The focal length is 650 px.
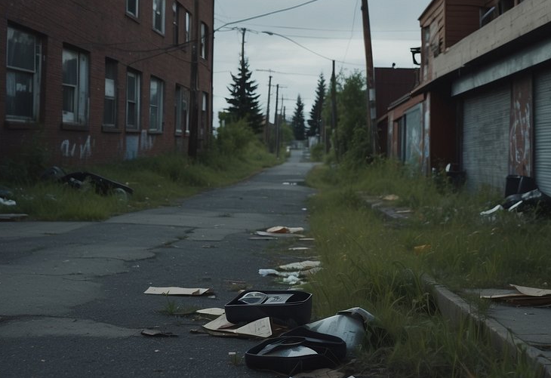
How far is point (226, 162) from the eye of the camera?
28756 millimetres

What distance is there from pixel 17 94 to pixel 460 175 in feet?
35.9

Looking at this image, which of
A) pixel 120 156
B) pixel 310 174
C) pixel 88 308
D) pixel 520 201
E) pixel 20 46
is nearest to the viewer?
pixel 88 308

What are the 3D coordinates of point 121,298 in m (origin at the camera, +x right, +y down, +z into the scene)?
(-1.25, 0.89, 5.47)

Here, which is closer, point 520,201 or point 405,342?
point 405,342

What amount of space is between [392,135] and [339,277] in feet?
77.7

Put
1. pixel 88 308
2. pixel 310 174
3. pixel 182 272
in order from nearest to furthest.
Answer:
pixel 88 308 < pixel 182 272 < pixel 310 174

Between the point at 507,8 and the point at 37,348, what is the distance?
15.1 meters

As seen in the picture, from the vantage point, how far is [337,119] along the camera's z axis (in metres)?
40.0

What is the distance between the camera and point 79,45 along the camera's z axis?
16456 mm

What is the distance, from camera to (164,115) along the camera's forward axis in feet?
81.5

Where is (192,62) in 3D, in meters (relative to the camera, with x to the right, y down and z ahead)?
(-2.70, -4.15, 21.51)

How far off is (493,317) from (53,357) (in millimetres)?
2681

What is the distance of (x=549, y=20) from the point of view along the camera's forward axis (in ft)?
32.6

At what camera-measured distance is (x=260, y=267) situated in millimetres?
7163

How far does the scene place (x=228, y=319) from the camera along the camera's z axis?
461cm

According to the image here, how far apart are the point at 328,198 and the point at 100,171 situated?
5623mm

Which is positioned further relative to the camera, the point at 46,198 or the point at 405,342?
the point at 46,198

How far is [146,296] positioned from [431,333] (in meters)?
2.65

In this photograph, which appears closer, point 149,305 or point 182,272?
point 149,305

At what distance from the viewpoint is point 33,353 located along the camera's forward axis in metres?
3.85

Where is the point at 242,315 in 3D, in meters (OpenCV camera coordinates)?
(-0.22, 0.87, 4.55)

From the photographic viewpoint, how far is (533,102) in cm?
1228
